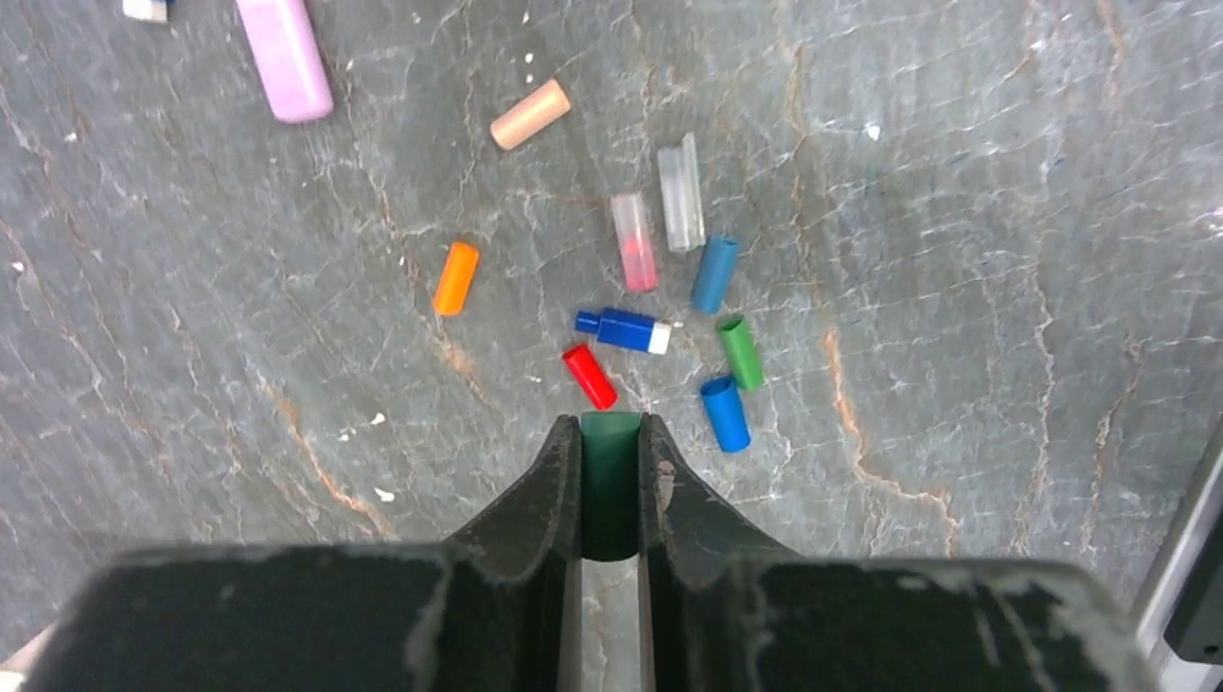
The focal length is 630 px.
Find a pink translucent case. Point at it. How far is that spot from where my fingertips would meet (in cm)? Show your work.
Where the fingertips would meet: pixel (613, 426), depth: about 14.9 cm
Pink translucent case: pixel (277, 29), depth: about 22.5 cm
Forward = object depth - fingertip depth = 22.5 - 14.9 = 7.6 cm
Right of the fingertips: about -12.3 cm
Down from the fingertips: about -13.5 cm
Distance = sqrt(forward^2 + right^2 + down^2) = sqrt(7.6^2 + (-12.3)^2 + (-13.5)^2) = 19.8 cm
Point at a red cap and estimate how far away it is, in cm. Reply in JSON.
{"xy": [579, 359], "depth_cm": 27.5}
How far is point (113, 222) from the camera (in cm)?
28.2
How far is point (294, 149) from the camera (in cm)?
25.9
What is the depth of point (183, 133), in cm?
26.2
